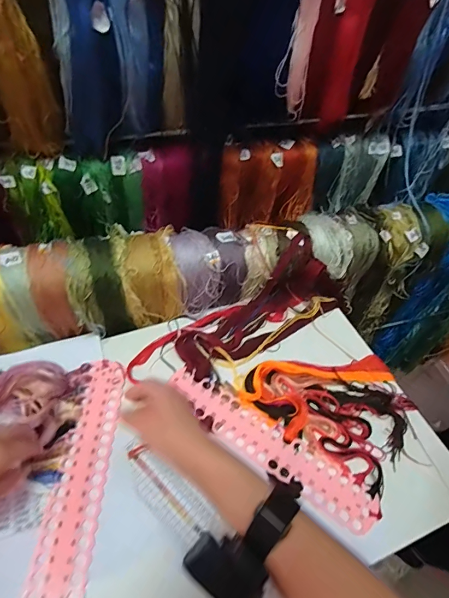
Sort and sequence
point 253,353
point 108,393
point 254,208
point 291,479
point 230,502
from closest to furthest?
point 230,502
point 291,479
point 108,393
point 253,353
point 254,208

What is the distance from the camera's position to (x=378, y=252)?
2.026 feet

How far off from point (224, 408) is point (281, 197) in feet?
1.357

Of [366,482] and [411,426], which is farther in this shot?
[411,426]

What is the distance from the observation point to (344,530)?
0.411m

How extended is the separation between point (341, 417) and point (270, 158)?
1.447 feet

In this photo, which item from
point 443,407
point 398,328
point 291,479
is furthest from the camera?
point 443,407

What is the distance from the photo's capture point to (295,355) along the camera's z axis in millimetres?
559

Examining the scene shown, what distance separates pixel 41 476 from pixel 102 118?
478 mm

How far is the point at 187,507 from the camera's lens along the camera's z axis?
41.3cm

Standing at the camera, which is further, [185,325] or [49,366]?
[185,325]

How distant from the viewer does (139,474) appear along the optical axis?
43.4 cm

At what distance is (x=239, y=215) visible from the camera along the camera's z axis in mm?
718

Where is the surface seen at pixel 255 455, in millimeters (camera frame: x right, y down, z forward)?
(38, 194, 455)

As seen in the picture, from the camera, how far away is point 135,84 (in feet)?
1.719

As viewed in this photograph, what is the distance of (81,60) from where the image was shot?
483 millimetres

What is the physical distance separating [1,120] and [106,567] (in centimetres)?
57.3

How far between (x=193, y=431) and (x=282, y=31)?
52.1cm

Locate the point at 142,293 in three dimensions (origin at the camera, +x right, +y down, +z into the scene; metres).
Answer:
(-0.118, -0.007, 0.534)

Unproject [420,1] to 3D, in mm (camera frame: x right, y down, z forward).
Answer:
(266, -403, 529)

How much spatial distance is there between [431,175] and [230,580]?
78.7cm

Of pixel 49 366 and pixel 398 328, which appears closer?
pixel 49 366

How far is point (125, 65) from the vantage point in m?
0.501
